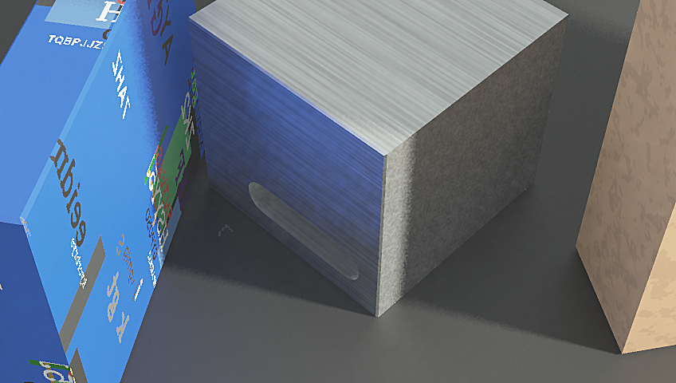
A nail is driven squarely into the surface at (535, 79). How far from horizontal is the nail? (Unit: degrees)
0 deg
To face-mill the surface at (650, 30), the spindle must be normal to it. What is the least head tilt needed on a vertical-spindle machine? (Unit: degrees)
90 deg
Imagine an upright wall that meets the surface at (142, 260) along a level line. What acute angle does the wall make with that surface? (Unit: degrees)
0 deg
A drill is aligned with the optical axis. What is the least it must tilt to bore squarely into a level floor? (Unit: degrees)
41 deg
